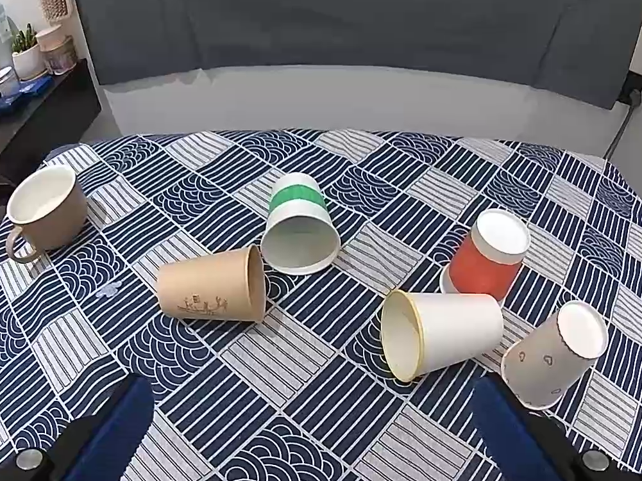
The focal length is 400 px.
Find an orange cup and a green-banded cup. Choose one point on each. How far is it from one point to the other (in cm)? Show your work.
Orange cup: pixel (489, 257), depth ~ 30.6 cm
Green-banded cup: pixel (299, 228), depth ~ 36.2 cm
Difference across the image ~ 16.1 cm
Depth difference = 36.2 - 30.6 = 5.6 cm
Total distance = sqrt(difference across the image**2 + depth difference**2) = sqrt(16.1**2 + 5.6**2) = 17.0 cm
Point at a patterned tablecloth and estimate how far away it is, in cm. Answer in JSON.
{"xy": [312, 426], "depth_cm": 29.6}
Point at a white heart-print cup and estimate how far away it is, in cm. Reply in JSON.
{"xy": [556, 356], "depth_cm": 25.3}
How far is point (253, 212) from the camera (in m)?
0.439
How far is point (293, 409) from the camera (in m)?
0.305
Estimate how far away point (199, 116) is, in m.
0.760
